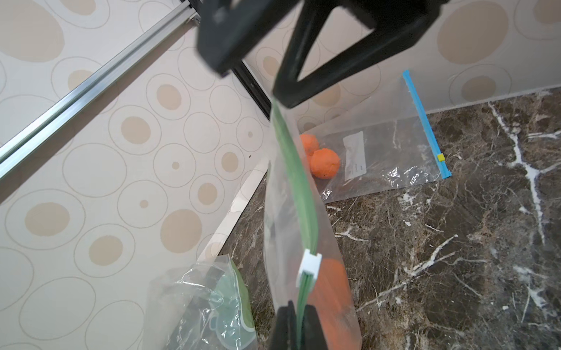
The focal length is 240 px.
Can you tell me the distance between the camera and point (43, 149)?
0.47 metres

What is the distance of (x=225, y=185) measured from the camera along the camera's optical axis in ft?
2.40

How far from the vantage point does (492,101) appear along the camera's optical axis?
416 mm

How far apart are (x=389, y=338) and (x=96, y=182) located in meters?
0.59

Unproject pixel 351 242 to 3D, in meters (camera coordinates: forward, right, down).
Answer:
(0.419, 0.126, 0.111)

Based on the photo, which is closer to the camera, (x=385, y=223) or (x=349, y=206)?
(x=385, y=223)

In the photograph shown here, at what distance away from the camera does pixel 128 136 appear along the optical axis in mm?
564

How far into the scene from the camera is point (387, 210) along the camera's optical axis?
41.3 cm

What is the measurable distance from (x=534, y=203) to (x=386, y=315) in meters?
0.23

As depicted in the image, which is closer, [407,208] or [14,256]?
[407,208]

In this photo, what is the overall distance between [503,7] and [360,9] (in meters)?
0.45

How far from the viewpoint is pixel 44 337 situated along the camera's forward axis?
46.6 cm

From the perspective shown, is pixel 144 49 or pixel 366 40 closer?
pixel 366 40

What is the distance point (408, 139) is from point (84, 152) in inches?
25.71

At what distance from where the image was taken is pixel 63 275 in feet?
1.60

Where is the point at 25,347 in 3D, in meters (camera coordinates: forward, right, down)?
(0.449, -0.443, 0.283)

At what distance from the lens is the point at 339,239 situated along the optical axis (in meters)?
0.44

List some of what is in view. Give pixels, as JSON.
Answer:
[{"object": "clear green-zipped zip-top bag", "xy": [290, 226]}, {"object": "round orange", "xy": [331, 289]}]
